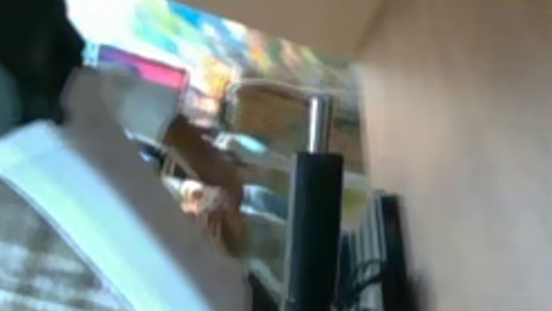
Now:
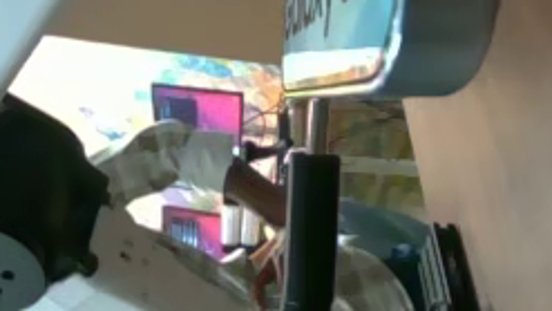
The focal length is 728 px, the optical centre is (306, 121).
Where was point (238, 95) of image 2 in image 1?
[182, 72]
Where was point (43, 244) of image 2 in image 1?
[12, 83]
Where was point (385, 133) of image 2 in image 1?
hidden
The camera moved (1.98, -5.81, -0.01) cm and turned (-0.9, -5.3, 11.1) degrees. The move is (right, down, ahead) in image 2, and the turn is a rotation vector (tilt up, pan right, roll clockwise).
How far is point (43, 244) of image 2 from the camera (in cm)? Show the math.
In image 1: (12, 83)
Lens distortion: small
Without the rotation = (12, 83) rotated by (0.9, 5.3, -11.1) degrees = (84, 122)
Parallax in y = 122 − 244 = -122 px
Pixels from centre = 122 − 121 = 1 px
Depth = (focal length × move down − pixels from centre × move ahead) / parallax = (728 × (-5.81) − 1 × (-0.01)) / (-122) = (-4229.68 − (-0.01)) / (-122) = -4229.67 / (-122) = 34.7 cm
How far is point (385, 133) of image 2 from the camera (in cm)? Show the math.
In image 1: hidden, so can't triangulate
Estimated depth ≈ 265.0 cm
